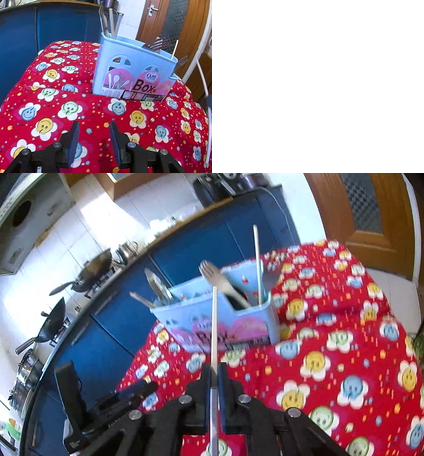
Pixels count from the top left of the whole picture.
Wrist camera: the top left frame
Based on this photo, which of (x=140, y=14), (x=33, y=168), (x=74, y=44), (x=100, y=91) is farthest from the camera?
(x=140, y=14)

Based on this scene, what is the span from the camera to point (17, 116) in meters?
0.13

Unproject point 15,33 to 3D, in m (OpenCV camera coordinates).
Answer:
(-0.408, -0.266, 0.324)

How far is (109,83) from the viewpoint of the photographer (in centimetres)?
19.5

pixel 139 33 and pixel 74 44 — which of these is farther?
pixel 139 33

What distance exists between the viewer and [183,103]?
255 millimetres

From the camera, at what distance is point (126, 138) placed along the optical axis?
0.09 meters

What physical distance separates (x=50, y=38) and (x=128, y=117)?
627 millimetres

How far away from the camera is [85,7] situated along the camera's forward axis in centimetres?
65.7

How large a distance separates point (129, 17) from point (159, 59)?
1.44 meters

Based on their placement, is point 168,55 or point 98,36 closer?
point 168,55

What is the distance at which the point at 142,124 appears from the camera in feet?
0.58

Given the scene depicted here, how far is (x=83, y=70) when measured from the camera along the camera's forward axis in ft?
0.87

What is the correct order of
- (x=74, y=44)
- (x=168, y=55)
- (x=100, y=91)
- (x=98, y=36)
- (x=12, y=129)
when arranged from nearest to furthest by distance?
(x=12, y=129)
(x=100, y=91)
(x=168, y=55)
(x=74, y=44)
(x=98, y=36)

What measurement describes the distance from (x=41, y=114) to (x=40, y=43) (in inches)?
20.82

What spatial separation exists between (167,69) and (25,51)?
0.61m

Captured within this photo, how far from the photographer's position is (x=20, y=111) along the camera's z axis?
0.14 metres

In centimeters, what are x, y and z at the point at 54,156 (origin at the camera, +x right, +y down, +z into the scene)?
(-3.5, 4.9, 5.8)

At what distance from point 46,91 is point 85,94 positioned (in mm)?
76

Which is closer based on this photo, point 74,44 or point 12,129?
point 12,129

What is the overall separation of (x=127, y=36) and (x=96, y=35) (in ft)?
2.02

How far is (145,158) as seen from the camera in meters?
0.06

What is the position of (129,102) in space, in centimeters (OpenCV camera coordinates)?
(4.7, 3.2, 21.5)
